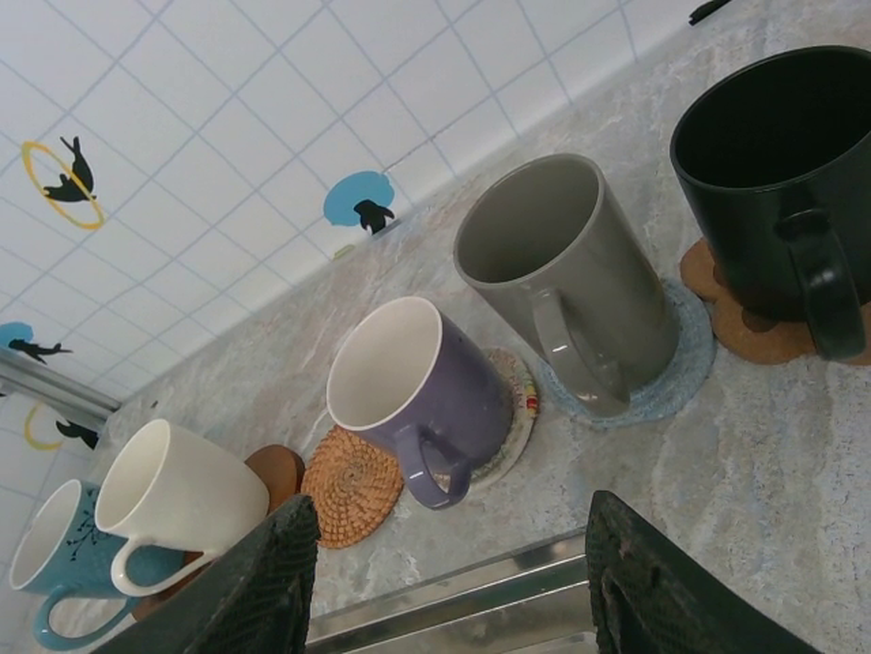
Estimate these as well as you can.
The purple cup @ <440, 401> sits 18.6 cm from the gripper's fingertips.
The left-right offset of the teal cup @ <61, 562> with respect to the end effector is 28.0 cm to the left.
The round woven brown coaster @ <351, 483> is positioned to the gripper's left.
Moving straight along its axis, the tool tip reaches the level of the round woven brown coaster @ <351, 483> after 23.4 cm.
